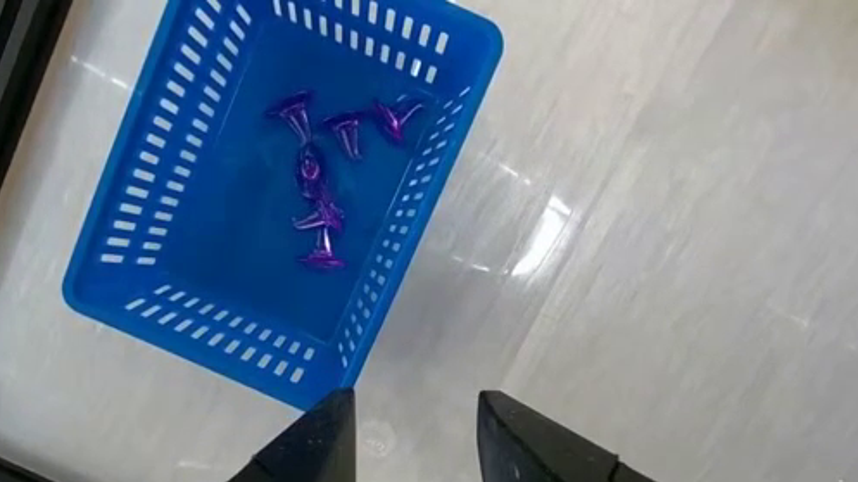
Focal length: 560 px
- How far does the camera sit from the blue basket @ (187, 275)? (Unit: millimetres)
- Its depth is about 253 millimeters.
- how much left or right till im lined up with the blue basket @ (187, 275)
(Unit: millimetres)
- Something like 92 millimeters left.
